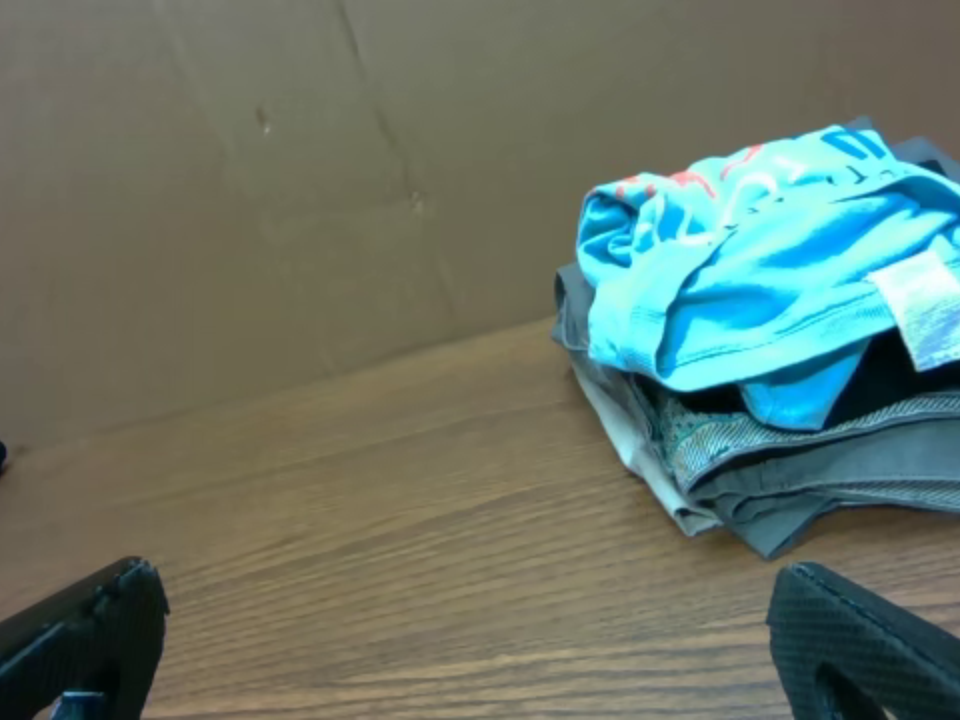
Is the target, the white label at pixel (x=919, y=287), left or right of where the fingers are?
right
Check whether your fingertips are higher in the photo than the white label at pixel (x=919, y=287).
No.
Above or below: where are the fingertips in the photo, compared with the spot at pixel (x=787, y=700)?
Above.
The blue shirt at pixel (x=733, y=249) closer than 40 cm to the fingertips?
Yes.
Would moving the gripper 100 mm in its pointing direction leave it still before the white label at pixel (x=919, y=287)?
Yes.
